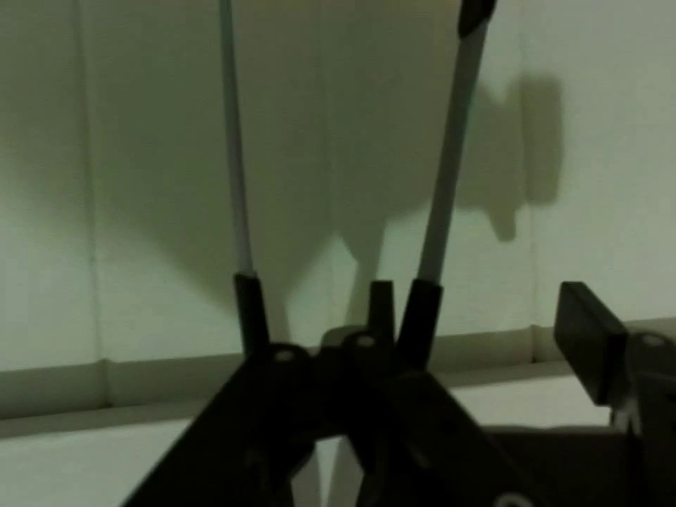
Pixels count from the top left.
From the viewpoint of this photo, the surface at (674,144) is 21.7 centimetres away.
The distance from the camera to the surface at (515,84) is 20.7 centimetres.
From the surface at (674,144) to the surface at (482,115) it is 9.1 centimetres.
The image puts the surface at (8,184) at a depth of 18.8 centimetres.
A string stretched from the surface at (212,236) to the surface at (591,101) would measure 16.5 centimetres.
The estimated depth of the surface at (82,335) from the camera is 19.2 centimetres.
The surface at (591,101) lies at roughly 21.1 centimetres from the camera.
